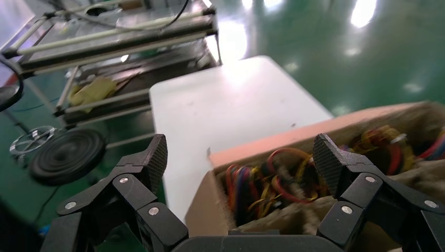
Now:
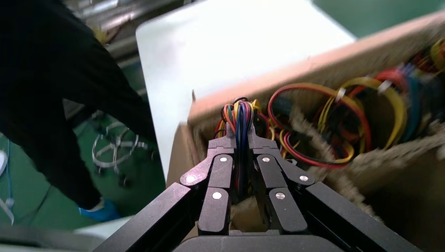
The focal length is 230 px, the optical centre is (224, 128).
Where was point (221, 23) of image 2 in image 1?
[224, 90]
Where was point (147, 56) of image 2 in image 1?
[160, 111]
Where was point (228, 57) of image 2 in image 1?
[228, 119]
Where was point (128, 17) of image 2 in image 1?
[138, 73]
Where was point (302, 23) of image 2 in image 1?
[287, 98]
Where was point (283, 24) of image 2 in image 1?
[273, 97]
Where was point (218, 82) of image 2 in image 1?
[220, 138]
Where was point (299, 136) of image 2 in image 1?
[286, 182]
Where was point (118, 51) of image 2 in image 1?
[126, 101]
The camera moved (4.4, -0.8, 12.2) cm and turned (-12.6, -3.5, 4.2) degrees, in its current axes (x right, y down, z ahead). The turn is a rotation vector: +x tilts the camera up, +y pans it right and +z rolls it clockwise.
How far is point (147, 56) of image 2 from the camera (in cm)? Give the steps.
Match in image 1: (160, 111)
Lens distortion: small
Without the rotation = (160, 111) rotated by (12.6, 3.5, -4.2) degrees = (170, 64)
Shift in x = 170 - 147 = 23 px
Pixels from centre = 170 - 224 = -54 px
Depth = (focal length * move right - pixels from centre * move ahead) / shift = (230 * 4.4 - (-54) * 12.2) / 23 = (1012 - (-658.8)) / 23 = 1670.8 / 23 = 72.6 cm
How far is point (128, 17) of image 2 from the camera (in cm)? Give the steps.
Match in image 1: (138, 73)
Lens distortion: small
Without the rotation = (138, 73) rotated by (12.6, 3.5, -4.2) degrees = (142, 24)
Shift in x = 142 - 128 = 14 px
Pixels from centre = 142 - 224 = -82 px
Depth = (focal length * move right - pixels from centre * move ahead) / shift = (230 * 4.4 - (-82) * 12.2) / 14 = (1012 - (-1000.4)) / 14 = 2012.4 / 14 = 143.7 cm
